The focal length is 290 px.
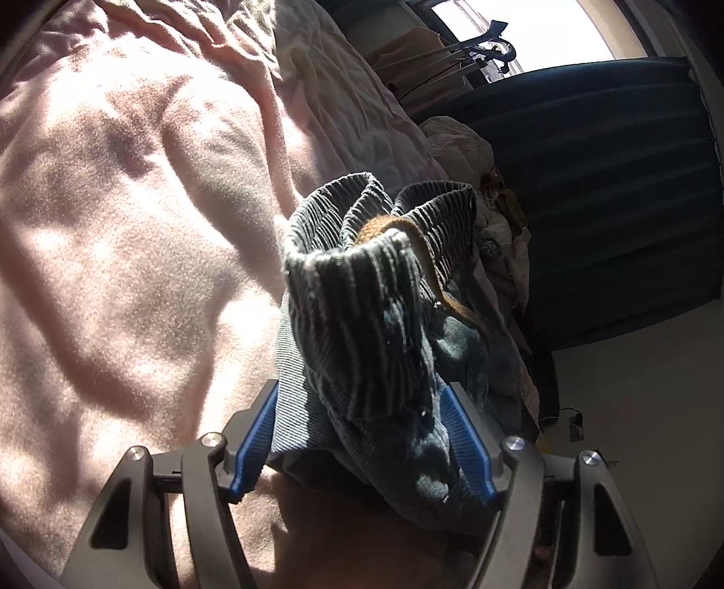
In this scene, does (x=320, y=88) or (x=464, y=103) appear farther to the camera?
(x=464, y=103)

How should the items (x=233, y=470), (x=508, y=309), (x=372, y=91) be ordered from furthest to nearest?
(x=508, y=309) > (x=372, y=91) > (x=233, y=470)

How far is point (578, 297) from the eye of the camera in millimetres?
1349

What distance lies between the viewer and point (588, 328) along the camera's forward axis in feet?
4.731

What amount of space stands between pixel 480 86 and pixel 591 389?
1.801m

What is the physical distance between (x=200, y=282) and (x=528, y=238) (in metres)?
1.194

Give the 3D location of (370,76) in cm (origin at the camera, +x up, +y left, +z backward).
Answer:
(29.1, -1.2, -29.5)

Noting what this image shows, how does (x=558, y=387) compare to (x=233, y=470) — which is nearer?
(x=233, y=470)

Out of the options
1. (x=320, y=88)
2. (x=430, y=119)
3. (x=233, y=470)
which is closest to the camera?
(x=233, y=470)

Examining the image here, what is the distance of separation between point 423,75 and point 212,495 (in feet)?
4.268

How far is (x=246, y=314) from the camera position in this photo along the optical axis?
0.363 ft

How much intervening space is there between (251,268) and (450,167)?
902mm

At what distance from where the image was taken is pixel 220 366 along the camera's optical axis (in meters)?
0.094

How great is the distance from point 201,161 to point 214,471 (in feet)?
0.395

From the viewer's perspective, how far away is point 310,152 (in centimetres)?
17.5

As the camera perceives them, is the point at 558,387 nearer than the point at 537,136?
No

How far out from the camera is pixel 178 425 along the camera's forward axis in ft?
0.236

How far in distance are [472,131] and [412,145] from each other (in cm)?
74.8

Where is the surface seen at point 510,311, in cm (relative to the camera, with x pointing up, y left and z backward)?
(-6.4, -60.5, -104.7)

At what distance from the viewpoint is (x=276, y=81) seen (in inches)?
6.56

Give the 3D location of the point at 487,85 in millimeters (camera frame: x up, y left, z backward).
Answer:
(938, -555, -914)

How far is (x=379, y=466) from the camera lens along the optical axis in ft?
0.288

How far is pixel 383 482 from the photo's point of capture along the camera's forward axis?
0.088 meters
